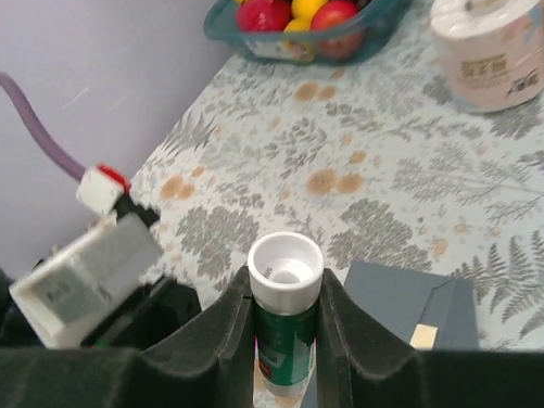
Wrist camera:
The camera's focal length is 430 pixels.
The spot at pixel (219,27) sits 77.3 cm from the camera.
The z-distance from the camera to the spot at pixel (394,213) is 46.3 cm.
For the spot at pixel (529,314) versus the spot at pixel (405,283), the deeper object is the spot at pixel (405,283).
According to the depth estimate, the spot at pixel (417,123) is 51.3 cm from the camera.
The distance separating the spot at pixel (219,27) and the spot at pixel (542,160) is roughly 57.8 cm.
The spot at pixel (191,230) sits 62.5 cm from the camera.
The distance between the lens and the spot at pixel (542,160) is 40.8 cm.
